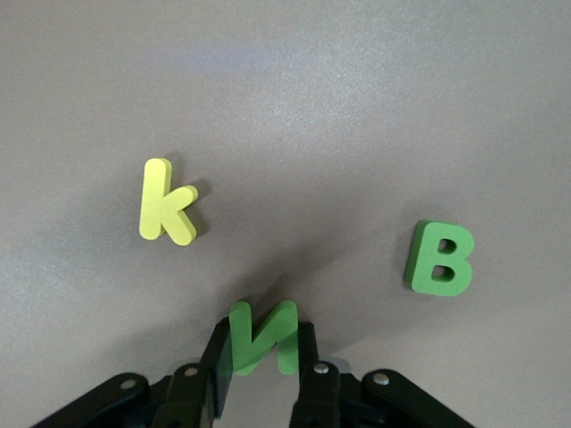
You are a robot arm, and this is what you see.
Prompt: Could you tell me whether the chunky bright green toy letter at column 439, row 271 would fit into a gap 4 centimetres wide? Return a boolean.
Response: True

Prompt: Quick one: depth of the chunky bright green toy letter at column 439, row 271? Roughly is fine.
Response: 15 centimetres

